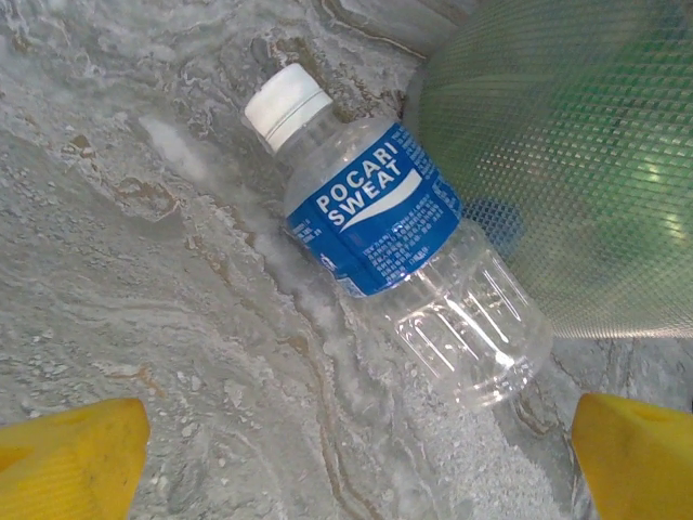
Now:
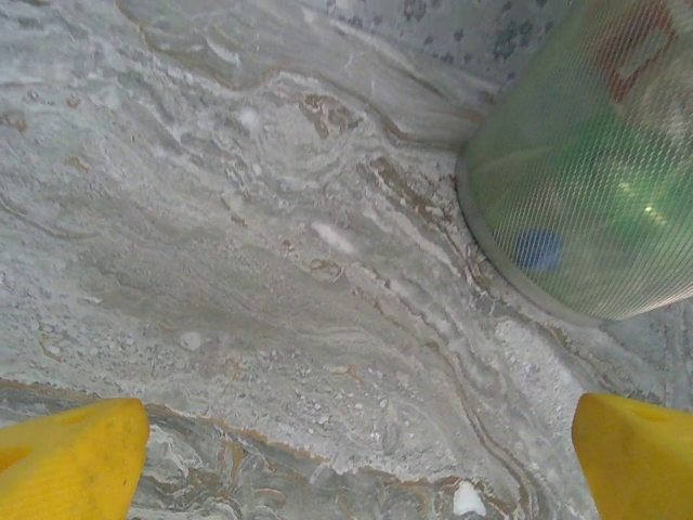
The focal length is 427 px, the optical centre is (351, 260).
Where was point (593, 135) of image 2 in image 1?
[628, 68]
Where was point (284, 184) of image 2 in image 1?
[106, 39]
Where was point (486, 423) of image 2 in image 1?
[350, 463]
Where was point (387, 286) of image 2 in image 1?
[248, 242]
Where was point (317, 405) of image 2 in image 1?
hidden
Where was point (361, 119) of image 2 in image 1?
out of view
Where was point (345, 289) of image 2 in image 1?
[173, 238]
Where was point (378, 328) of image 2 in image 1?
[214, 308]
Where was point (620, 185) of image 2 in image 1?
[643, 167]
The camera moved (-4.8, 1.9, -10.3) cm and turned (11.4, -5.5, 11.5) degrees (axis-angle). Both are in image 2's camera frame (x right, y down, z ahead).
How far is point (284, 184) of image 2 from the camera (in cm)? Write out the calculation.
Same point in image 1: (106, 39)
Lens distortion: small
With the camera's turn undone = (106, 39) rotated by (-11.4, 5.5, -11.5) degrees = (145, 187)
Parallax in x = 145 - 284 = -139 px
Pixels from centre = 145 - 351 = -206 px
Depth = (focal length * move right - pixels from centre * move ahead) / parallax = (427 * (-4.8) - (-206) * (-10.3)) / (-139) = (-2049.6 - 2121.8) / (-139) = -4171.4 / (-139) = 30.0 cm
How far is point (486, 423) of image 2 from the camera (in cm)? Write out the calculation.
Same point in image 1: (350, 463)
Lens distortion: small
With the camera's turn undone = (350, 463) rotated by (-11.4, 5.5, -11.5) degrees = (449, 573)
Parallax in y = 573 - 423 = 150 px
Pixels from centre = 573 - 260 = 313 px
Depth = (focal length * move down - pixels from centre * move ahead) / parallax = (427 * 1.9 - 313 * (-10.3)) / 150 = (811.3 - (-3223.9)) / 150 = 4035.2 / 150 = 26.9 cm
